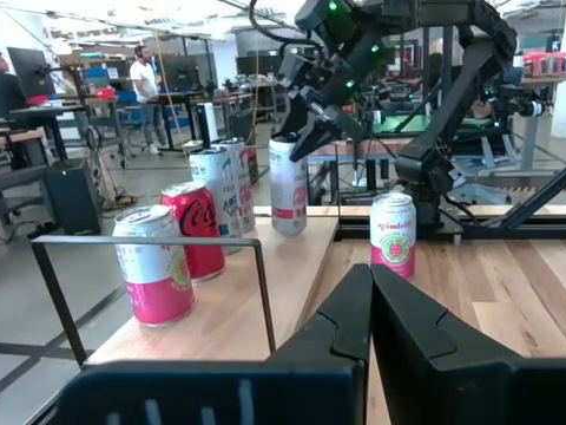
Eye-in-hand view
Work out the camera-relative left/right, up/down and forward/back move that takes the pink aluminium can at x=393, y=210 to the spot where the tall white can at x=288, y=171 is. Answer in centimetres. Left by 15.1 cm, up by 6.0 cm, forward by 6.1 cm.
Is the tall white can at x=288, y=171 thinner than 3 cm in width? No.
